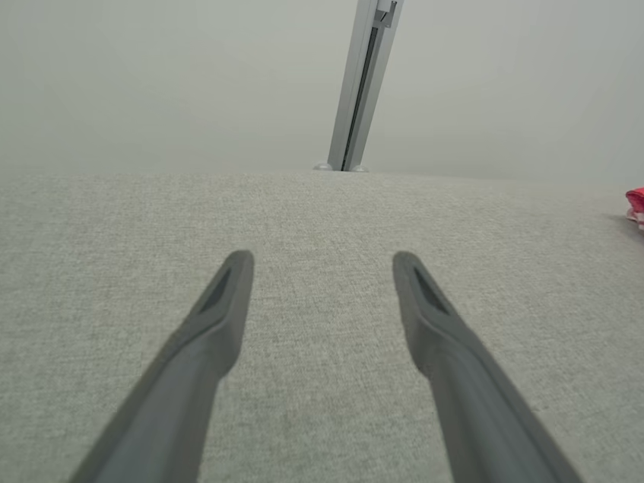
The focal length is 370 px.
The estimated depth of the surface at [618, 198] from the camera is 40.8 cm.
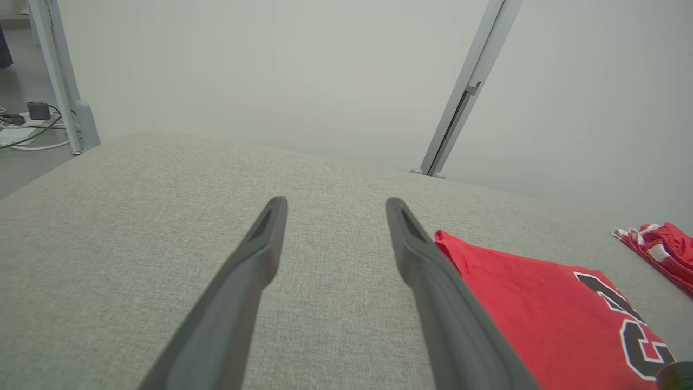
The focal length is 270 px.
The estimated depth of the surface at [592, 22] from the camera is 56.3 cm.
